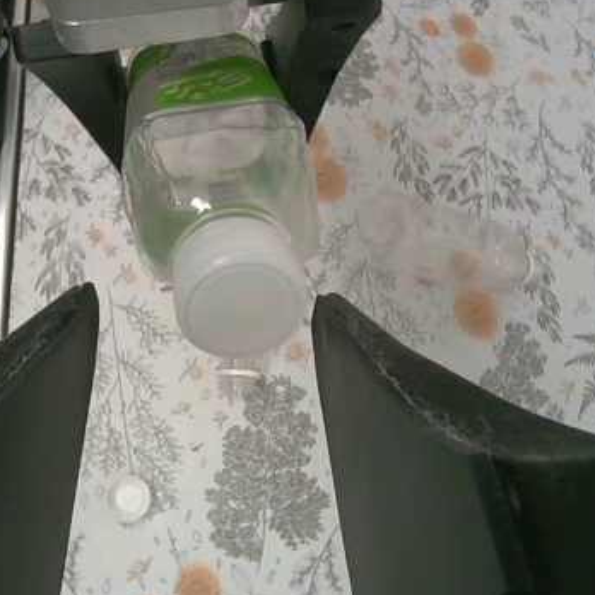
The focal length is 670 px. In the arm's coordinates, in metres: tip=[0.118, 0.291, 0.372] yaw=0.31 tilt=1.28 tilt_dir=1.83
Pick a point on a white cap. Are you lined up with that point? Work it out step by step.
White cap: pixel (236, 277)
Where the gripper would land if lowered vertically: (200, 312)
Error right in the picture ≈ 0.007 m
Error up in the picture ≈ 0.006 m
Picture right, in the arm's axes = (cos(yaw), sin(yaw)) = (cos(0.31), sin(0.31)) = (0.952, 0.305)
Picture up, in the arm's axes = (-sin(yaw), cos(yaw)) = (-0.305, 0.952)
Move = error right * picture right + error up * picture up = 0.007 * (0.952, 0.305) + 0.006 * (-0.305, 0.952) = (0.005, 0.008) m
Goal = tip + move = (0.118, 0.291) + (0.005, 0.008) = (0.123, 0.299) m
Distance to move = sqrt(0.005^2 + 0.008^2) = 0.009 m
Lined up (within 0.02 m)? 0.009 < 0.02, so yes
